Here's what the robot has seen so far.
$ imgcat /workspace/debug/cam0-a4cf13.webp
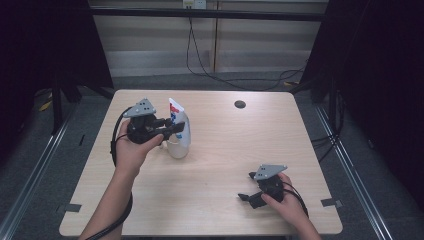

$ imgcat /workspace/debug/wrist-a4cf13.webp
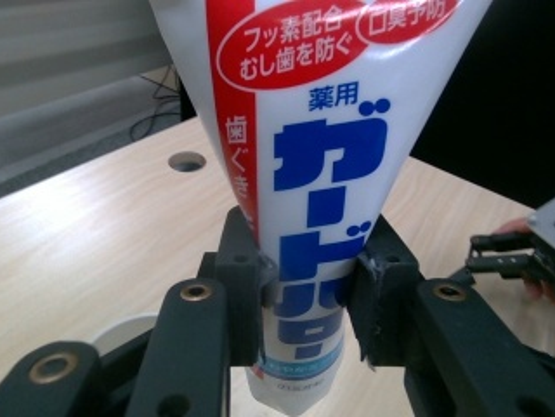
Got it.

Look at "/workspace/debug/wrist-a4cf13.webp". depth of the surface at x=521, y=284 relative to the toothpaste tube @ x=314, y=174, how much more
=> 0.329 m.
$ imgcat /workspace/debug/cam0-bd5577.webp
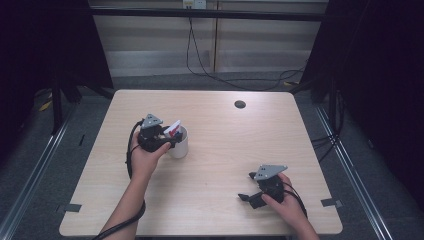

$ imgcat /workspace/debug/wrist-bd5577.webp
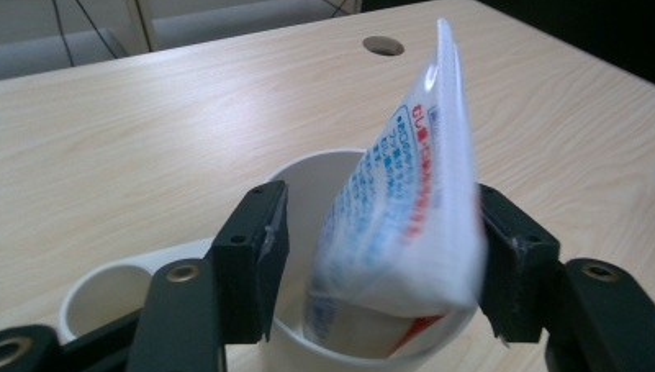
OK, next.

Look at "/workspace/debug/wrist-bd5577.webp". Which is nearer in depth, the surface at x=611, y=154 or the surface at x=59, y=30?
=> The surface at x=611, y=154.
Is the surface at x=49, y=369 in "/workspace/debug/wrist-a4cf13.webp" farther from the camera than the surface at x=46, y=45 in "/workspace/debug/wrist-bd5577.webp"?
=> Nope.
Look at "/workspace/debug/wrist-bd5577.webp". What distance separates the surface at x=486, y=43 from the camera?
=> 0.441 m.
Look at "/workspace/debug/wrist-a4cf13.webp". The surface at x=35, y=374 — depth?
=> 0.052 m.
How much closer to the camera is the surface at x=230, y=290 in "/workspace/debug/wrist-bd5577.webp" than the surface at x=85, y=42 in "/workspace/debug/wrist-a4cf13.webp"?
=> 1.288 m.
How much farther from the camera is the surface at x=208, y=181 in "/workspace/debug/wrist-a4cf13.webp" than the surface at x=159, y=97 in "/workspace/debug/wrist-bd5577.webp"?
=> 0.168 m.
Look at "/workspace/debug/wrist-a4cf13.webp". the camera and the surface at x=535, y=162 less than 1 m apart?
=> Yep.
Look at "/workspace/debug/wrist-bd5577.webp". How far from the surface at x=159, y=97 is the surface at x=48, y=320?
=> 0.186 m.
